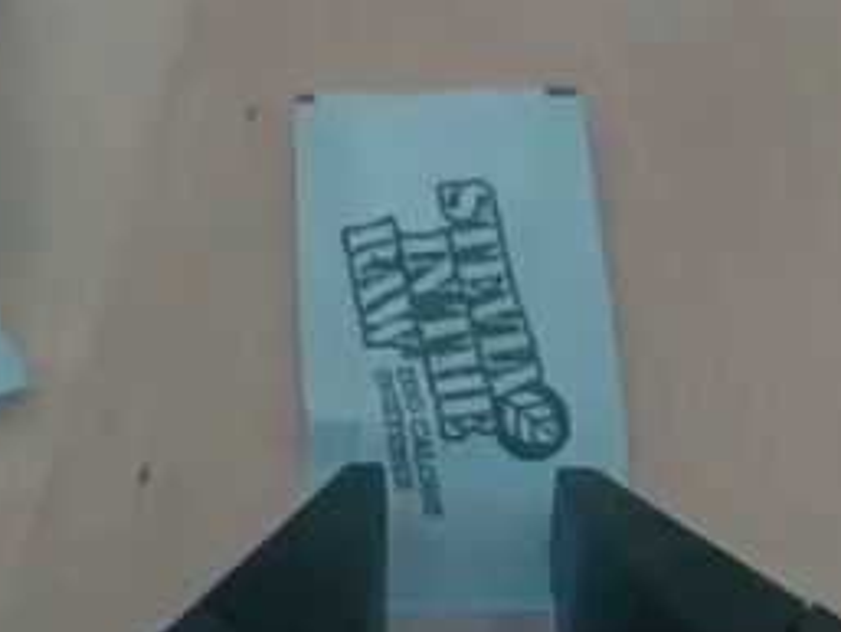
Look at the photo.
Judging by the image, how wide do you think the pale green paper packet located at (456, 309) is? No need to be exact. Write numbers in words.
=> Three centimetres
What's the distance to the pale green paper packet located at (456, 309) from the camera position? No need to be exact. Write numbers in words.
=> Twelve centimetres
